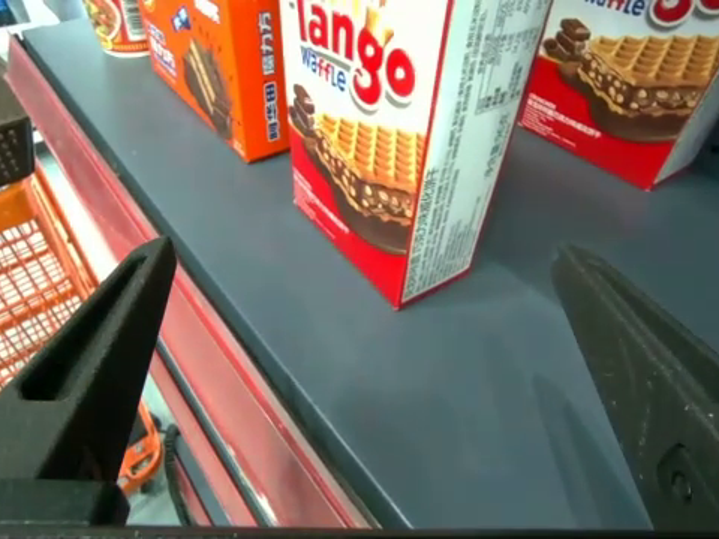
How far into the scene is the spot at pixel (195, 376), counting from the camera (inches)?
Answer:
9.9 inches
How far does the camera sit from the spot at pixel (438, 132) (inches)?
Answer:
7.4 inches
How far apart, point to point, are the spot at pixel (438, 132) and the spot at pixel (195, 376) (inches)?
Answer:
6.7 inches
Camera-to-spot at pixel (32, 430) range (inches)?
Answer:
2.7 inches
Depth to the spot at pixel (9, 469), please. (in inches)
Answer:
2.5 inches
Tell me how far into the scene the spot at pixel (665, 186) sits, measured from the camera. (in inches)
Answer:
12.8 inches
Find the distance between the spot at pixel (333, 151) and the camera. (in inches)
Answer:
9.4 inches
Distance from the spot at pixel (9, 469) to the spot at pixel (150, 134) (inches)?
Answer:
12.8 inches
